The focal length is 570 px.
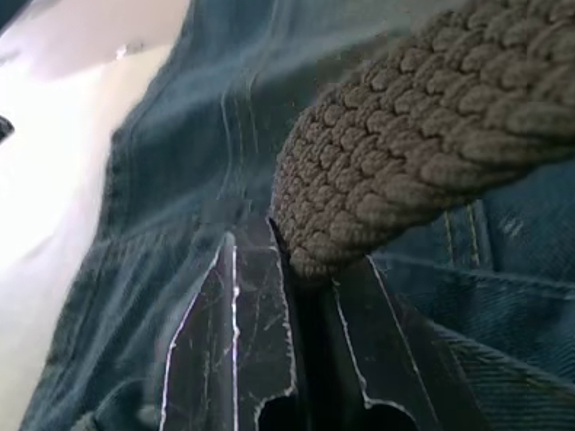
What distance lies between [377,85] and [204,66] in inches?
9.12

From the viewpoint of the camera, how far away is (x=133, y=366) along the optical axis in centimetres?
17.7

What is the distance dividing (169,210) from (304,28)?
0.106m

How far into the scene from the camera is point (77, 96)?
0.381m

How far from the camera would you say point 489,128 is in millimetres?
62

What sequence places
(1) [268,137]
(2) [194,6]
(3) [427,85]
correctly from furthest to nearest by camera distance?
(2) [194,6] → (1) [268,137] → (3) [427,85]

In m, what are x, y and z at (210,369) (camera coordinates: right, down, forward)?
(-0.008, 0.017, 0.063)

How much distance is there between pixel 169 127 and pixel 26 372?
11.7 centimetres

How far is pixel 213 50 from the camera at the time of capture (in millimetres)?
296

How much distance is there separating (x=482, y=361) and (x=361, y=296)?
6.1 centimetres

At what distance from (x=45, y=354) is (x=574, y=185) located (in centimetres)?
19.5

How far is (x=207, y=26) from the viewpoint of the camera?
1.040ft

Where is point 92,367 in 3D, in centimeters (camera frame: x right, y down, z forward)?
(-6.3, 4.9, 18.4)

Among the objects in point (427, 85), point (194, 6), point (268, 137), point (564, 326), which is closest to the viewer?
point (427, 85)

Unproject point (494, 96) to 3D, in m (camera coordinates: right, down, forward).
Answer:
(0.023, -0.013, 0.063)

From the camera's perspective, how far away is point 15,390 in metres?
0.219

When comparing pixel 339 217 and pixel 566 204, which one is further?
pixel 566 204

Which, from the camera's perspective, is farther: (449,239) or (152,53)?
(152,53)

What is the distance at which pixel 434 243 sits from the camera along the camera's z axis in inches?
5.89

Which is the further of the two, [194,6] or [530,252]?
[194,6]

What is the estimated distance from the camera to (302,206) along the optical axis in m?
0.079

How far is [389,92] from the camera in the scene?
7.0 centimetres

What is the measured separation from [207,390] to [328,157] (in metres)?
0.033
